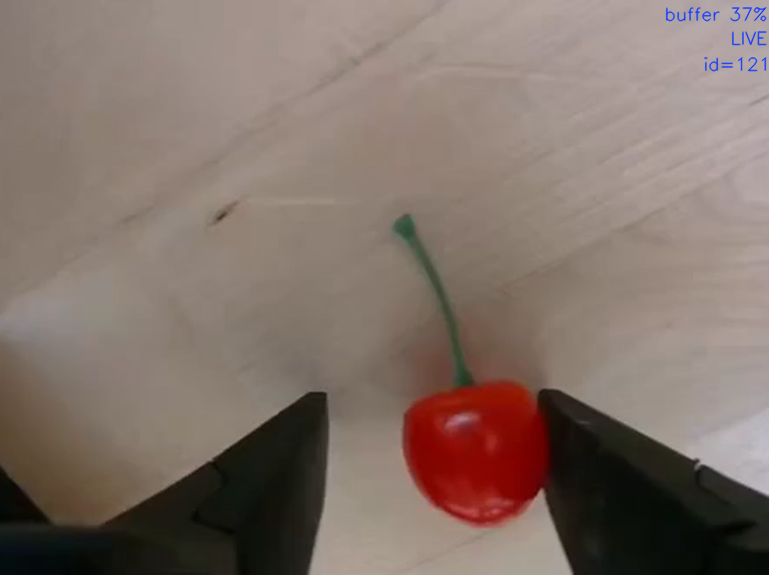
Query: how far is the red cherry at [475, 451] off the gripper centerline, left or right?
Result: 0.009 m to the right
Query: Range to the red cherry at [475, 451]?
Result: 0.095 m
